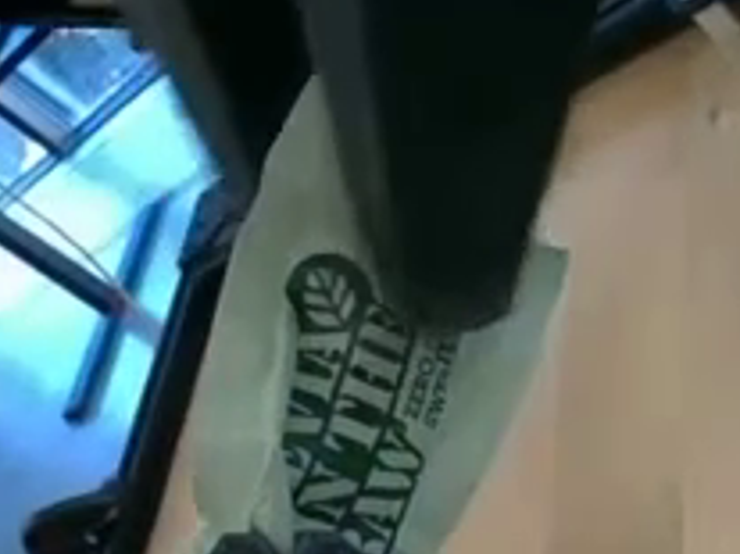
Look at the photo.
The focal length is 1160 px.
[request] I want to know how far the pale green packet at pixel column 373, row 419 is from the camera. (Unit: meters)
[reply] 0.12 m.
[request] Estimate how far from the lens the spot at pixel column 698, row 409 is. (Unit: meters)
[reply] 0.37 m.
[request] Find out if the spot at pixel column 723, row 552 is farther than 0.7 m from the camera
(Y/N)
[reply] N.
